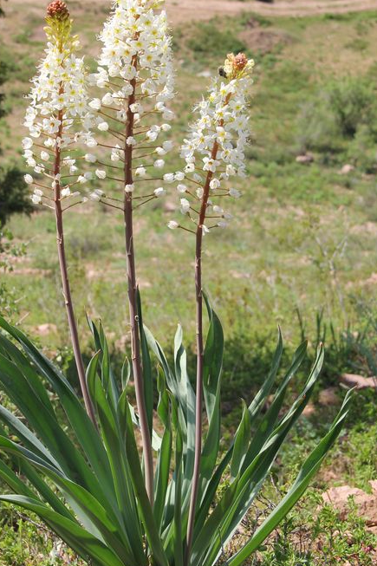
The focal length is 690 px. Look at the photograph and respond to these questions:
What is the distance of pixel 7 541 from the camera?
2575mm

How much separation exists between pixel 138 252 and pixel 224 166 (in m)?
11.6

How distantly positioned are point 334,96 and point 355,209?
9.65 meters

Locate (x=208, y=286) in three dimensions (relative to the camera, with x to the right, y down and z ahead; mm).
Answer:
(260, 45, 9001)

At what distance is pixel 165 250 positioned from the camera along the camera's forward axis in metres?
14.1

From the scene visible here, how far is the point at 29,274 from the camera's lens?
11673 mm

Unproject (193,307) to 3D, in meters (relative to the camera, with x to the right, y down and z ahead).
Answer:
(0.06, 0.28, 8.02)

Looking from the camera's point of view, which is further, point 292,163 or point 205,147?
point 292,163

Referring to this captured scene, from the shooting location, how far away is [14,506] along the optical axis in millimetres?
3134

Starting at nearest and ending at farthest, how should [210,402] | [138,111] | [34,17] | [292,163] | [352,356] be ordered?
1. [138,111]
2. [210,402]
3. [352,356]
4. [292,163]
5. [34,17]

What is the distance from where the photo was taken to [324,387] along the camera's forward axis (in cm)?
513

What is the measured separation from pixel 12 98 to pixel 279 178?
37.2 feet

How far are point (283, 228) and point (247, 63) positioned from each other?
9.18m

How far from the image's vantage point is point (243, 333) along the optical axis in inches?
250

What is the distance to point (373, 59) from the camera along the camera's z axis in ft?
116

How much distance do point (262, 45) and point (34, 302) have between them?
3053cm

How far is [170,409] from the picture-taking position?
3000mm

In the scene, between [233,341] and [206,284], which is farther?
[206,284]

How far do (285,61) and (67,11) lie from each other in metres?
34.2

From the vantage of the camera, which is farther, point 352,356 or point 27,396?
point 352,356

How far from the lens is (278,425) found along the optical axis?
279 centimetres

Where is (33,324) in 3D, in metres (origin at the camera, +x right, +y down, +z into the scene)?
(-1.73, 0.46, 7.58)

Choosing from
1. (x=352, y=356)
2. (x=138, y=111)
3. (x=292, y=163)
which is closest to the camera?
(x=138, y=111)
